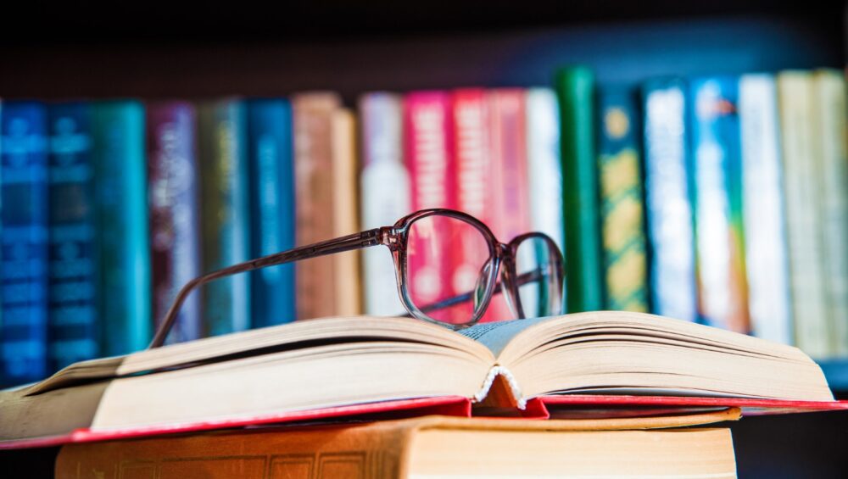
What is the depth value of the point at x=714, y=145 (millimetres)? No need to be exact. Number only.
756
Could you tell me how far apart the closed book at pixel x=802, y=210 and the point at x=576, y=198 really are (millimetres)? No need to be exact. Number only.
123
The point at x=824, y=50 to the point at x=714, y=145, how far (millimetres)? No need to be exact. Number only.
159
